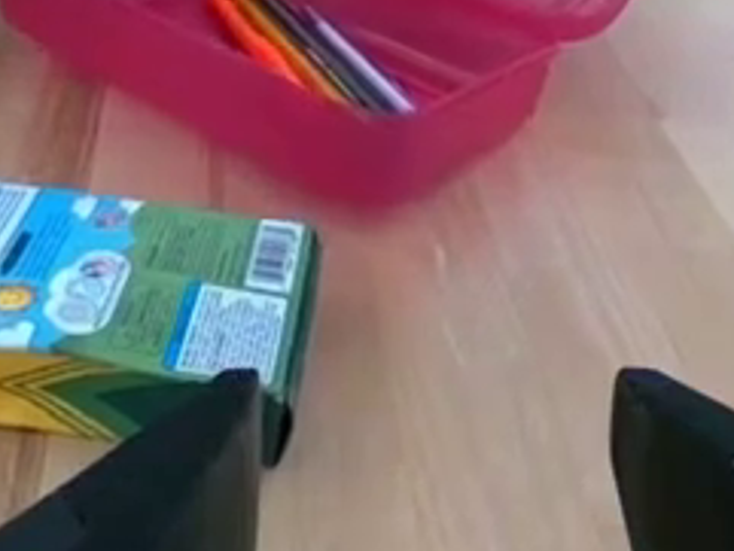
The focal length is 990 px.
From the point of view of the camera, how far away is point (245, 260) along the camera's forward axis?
0.28 metres

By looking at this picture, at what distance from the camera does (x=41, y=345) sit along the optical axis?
243mm

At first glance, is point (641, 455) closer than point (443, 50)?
Yes

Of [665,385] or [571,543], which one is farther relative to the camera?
[571,543]

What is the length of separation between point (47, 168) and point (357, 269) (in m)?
0.12

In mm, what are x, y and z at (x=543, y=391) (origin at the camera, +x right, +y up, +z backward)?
(51, -34, -293)

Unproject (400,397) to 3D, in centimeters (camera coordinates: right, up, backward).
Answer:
(0.9, -3.4, -28.4)

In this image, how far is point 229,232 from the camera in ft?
0.95

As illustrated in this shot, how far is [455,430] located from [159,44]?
0.597 feet

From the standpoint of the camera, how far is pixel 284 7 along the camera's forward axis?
0.45m

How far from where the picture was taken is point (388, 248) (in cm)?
33.7

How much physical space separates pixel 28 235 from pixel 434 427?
0.412 ft

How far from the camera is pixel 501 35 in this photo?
415mm

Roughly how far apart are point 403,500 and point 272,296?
0.06 m

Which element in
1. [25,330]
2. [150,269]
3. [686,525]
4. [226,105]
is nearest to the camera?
[686,525]

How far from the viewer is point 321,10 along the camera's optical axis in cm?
45.5

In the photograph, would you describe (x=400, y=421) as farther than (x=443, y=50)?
No

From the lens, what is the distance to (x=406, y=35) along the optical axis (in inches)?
17.27

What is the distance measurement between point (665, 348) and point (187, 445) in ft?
0.84

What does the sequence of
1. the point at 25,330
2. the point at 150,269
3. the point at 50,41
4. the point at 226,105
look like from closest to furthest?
the point at 25,330, the point at 150,269, the point at 226,105, the point at 50,41

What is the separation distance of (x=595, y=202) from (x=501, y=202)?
37mm

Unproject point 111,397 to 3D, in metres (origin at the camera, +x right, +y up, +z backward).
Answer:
(-0.064, -0.030, -0.248)

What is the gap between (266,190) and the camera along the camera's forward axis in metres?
0.36
